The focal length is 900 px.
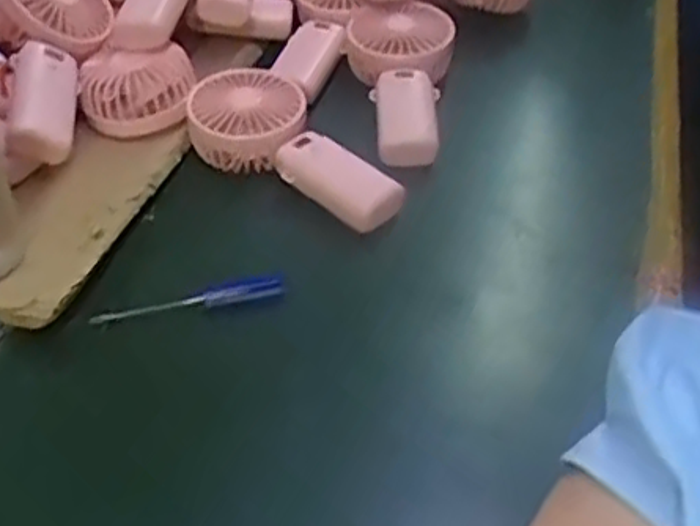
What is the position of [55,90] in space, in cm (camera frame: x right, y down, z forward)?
(-20.6, -12.0, 61.7)

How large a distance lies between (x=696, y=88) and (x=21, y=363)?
758 mm

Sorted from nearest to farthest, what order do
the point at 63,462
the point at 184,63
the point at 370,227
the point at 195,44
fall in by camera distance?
the point at 63,462, the point at 370,227, the point at 184,63, the point at 195,44

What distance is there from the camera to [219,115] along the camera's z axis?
2.119 ft

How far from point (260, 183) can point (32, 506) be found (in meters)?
0.269

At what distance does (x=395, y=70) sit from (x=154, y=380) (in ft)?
1.020

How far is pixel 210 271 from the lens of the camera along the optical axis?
22.98 inches

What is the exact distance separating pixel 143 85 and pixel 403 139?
0.194 m

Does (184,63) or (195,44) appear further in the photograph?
(195,44)

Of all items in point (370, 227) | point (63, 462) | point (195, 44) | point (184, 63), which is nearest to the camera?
point (63, 462)

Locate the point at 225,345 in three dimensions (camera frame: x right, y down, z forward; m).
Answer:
(-0.077, 0.051, 0.553)

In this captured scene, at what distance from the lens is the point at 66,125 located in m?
0.615

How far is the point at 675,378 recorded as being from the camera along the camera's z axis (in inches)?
12.50

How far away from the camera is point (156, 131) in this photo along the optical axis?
658mm

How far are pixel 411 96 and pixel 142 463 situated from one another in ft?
1.110

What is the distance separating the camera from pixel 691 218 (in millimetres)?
993

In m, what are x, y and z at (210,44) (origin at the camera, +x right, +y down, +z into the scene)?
(-0.117, -0.183, 0.745)

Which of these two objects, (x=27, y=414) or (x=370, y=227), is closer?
(x=27, y=414)

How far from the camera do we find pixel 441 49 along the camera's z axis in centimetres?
73.2

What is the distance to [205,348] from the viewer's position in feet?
1.802

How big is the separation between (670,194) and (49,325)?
433 millimetres

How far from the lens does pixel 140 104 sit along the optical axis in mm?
643

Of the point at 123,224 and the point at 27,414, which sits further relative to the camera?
the point at 123,224
